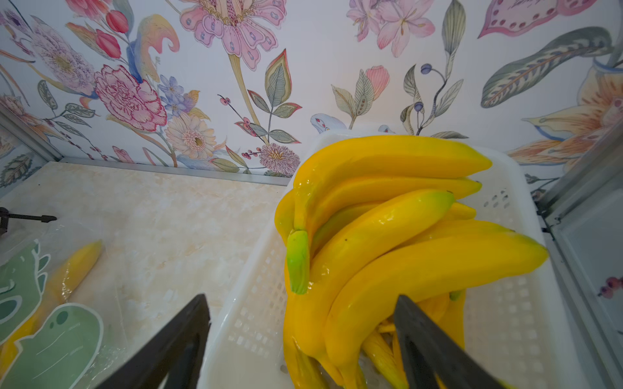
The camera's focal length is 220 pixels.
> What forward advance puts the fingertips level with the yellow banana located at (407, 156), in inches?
Approx. 6 inches.
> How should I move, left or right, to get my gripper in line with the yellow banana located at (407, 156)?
Right for the yellow banana located at (407, 156).
